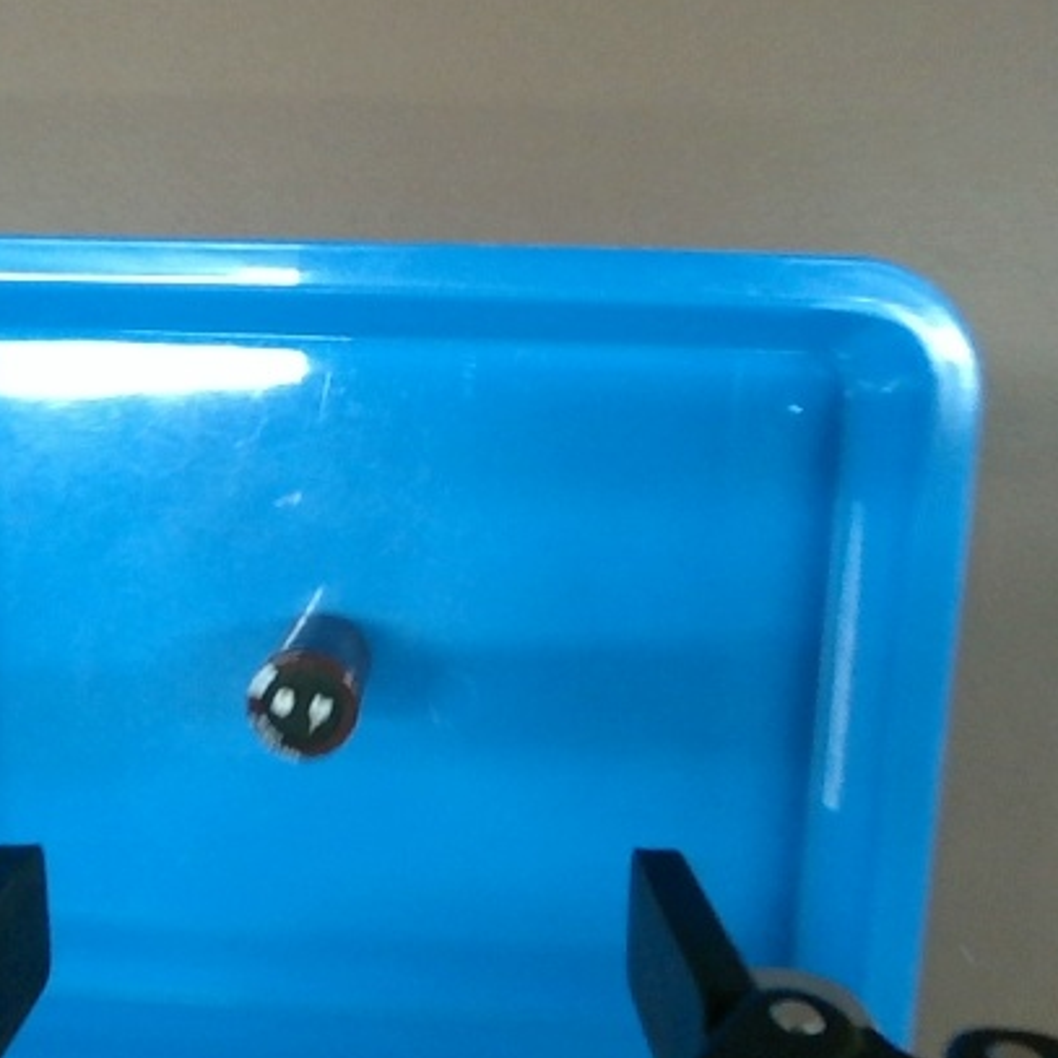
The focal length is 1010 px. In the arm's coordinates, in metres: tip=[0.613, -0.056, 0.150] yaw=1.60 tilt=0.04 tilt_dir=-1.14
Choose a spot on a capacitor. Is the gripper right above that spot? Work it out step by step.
Capacitor: pixel (308, 687)
Where the gripper would land: (387, 675)
Error right in the picture ≈ -0.018 m
Error up in the picture ≈ 0.010 m
Picture right, in the arm's axes = (cos(yaw), sin(yaw)) = (cos(1.60), sin(1.60)) = (-0.029, 1.000)
Picture up, in the arm's axes = (-sin(yaw), cos(yaw)) = (-1.000, -0.029)
Move = error right × picture right + error up × picture up = -0.018 × (-0.029, 1.000) + 0.010 × (-1.000, -0.029) = (-0.009, -0.018) m
Goal = tip + move = (0.613, -0.056) + (-0.009, -0.018) = (0.604, -0.074) m
Length of the move = √((-0.009)² + (-0.018)²) = 0.02012 m
Lined up (within 0.02 m)? 0.02012 ≥ 0.02, so no
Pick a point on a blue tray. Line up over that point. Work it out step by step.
Blue tray: pixel (339, 269)
Where the gripper would land: (387, 675)
Error right in the picture ≈ -0.009 m
Error up in the picture ≈ 0.119 m
Picture right, in the arm's axes = (cos(yaw), sin(yaw)) = (cos(1.60), sin(1.60)) = (-0.029, 1.000)
Picture up, in the arm's axes = (-sin(yaw), cos(yaw)) = (-1.000, -0.029)
Move = error right × picture right + error up × picture up = -0.009 × (-0.029, 1.000) + 0.119 × (-1.000, -0.029) = (-0.119, -0.012) m
Goal = tip + move = (0.613, -0.056) + (-0.119, -0.012) = (0.494, -0.068) m
Length of the move = √((-0.119)² + (-0.012)²) = 0.120 m
Lined up to begin with (within 0.02 m)? 0.120 ≥ 0.02, so no
